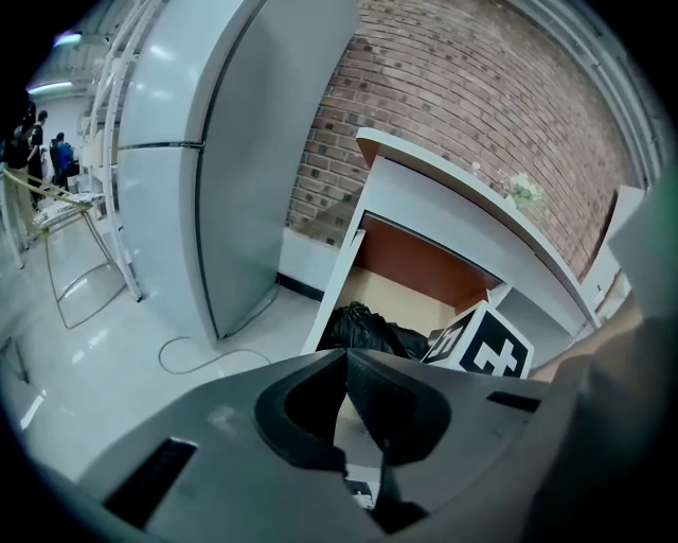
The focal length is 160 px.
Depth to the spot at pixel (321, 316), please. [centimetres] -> 18.1
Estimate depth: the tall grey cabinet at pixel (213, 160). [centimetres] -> 24.8
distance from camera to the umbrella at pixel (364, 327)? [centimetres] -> 20.2
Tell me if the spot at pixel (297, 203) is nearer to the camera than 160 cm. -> yes
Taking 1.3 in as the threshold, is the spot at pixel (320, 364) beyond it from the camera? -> yes
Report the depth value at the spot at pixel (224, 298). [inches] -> 19.1
